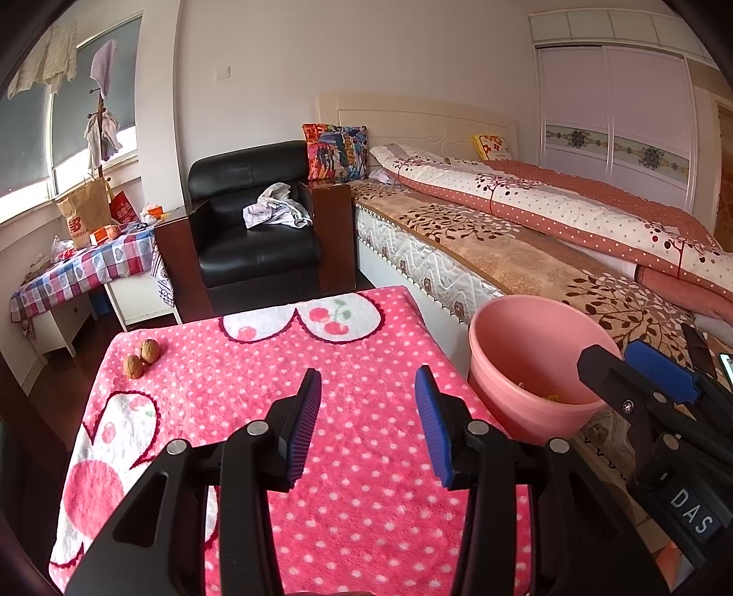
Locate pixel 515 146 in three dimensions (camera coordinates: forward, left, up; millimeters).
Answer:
(2010, -1335, 1399)

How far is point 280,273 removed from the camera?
3.989 feet

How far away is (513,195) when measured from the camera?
2.350 ft

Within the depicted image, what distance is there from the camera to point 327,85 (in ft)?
4.667

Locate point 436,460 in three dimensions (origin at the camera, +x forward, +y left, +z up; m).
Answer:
(0.078, -0.022, -0.051)

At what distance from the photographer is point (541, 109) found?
6.553 feet

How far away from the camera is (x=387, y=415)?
26.7 cm

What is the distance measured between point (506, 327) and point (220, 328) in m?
0.430

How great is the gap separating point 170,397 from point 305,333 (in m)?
0.207

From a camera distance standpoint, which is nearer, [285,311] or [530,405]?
[530,405]

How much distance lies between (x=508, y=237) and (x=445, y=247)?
0.176 metres

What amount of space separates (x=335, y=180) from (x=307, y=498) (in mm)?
1557

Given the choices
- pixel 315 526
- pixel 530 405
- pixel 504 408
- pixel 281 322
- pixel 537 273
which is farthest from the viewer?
pixel 537 273

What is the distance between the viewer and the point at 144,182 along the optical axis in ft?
4.023

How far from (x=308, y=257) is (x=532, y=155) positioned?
2517mm

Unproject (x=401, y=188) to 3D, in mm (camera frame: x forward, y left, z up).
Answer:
(1280, -166, 546)

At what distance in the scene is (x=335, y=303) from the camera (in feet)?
1.409

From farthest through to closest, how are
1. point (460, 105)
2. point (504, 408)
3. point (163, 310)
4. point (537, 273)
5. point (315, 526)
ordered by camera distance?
point (460, 105), point (163, 310), point (537, 273), point (504, 408), point (315, 526)

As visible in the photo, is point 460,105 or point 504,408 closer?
point 504,408

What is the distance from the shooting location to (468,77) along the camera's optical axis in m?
1.653

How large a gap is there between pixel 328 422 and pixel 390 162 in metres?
1.387

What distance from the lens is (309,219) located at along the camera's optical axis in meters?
1.261
